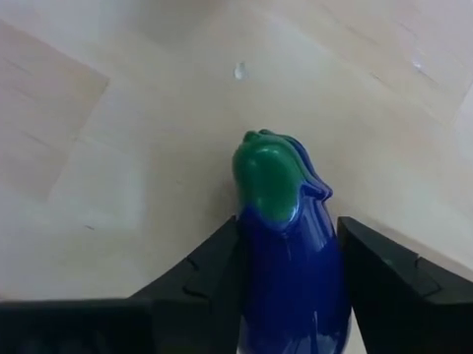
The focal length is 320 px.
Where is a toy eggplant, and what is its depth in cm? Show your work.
Position in the image: (296, 313)
Opposite edges: (246, 243), (337, 240)
Size in pixels = √((337 - 246)² + (243 - 240)²) = 91 px
Physical size ≈ 2.5 cm
Distance = focal length · physical size / size in pixels = 320 · 2.5 / 91 = 8.8 cm
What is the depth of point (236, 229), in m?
0.09
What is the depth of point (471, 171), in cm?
11.9
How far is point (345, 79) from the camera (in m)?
0.11
